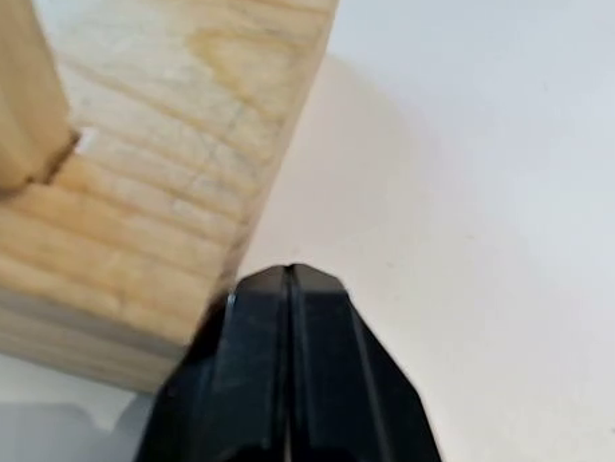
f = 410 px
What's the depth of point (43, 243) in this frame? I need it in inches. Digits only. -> 2.5
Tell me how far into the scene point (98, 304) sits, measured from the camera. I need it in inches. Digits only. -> 2.4
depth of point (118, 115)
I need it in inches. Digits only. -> 3.3
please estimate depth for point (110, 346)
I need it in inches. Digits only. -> 2.6
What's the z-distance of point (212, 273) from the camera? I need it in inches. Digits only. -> 2.7
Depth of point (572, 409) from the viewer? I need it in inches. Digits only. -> 3.9
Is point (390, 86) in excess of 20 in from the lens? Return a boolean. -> false
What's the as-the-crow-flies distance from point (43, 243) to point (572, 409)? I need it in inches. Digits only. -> 4.7
